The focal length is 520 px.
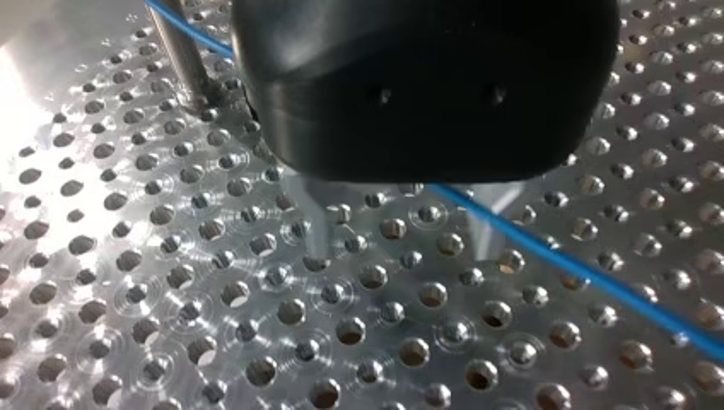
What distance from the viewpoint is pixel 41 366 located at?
6.19 inches

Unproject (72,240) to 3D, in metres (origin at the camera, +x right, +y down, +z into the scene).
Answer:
(-0.104, 0.007, 0.184)

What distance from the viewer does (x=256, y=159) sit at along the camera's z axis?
0.659 ft

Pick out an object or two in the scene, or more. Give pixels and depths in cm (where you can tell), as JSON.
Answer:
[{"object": "plain metal post", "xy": [183, 52], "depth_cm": 20.0}, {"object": "thin blue cable", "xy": [596, 277]}]

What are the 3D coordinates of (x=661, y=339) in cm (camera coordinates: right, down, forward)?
(8.7, 3.5, 15.3)

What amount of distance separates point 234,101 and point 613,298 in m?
0.163

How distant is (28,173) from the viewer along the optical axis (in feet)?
0.665

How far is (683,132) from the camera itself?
19.9 centimetres

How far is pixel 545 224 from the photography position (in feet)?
0.584

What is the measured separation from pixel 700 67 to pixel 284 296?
0.196 meters

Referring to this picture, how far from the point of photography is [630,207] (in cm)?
18.0

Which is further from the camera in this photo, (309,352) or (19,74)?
(19,74)

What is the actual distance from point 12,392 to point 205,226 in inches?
2.95

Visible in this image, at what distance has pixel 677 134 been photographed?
0.651ft

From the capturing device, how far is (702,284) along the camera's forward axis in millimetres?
162

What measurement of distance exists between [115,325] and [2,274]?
49 millimetres

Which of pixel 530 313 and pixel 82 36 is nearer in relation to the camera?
pixel 530 313
